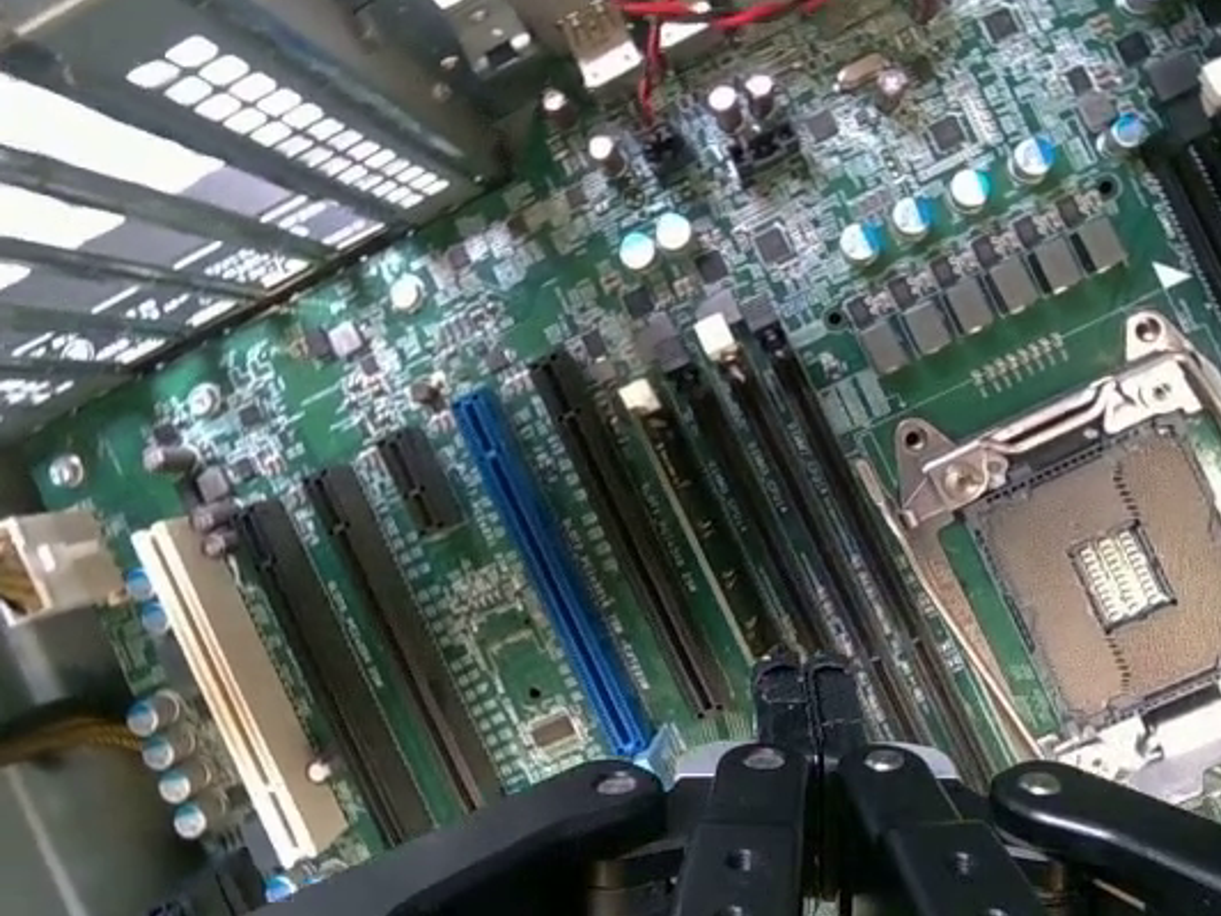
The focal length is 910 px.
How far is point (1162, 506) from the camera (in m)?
0.198
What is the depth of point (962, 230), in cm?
20.2
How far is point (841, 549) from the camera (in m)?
0.204
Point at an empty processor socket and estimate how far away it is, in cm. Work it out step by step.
Pixel: (1123, 565)
Endpoints: (1067, 460), (1177, 692)
Size in pixels = √((1177 - 1067)² + (692 - 460)²) = 257 px
Real size ≈ 5.7 cm
Depth = focal length × real size / size in pixels = 910 × 5.7 / 257 = 20.2 cm
